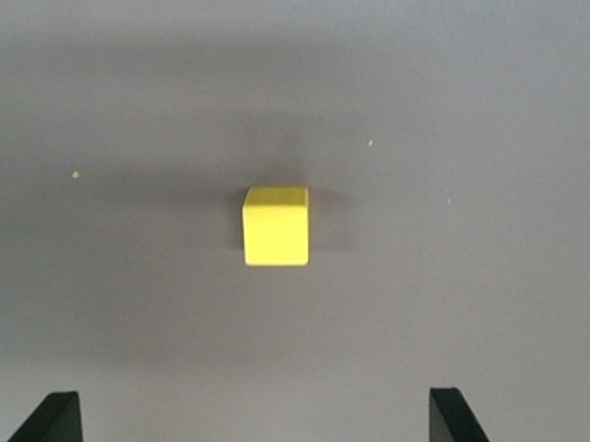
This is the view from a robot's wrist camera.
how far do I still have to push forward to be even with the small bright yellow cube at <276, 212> roughly 0.285 metres
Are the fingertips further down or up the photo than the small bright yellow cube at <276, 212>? down
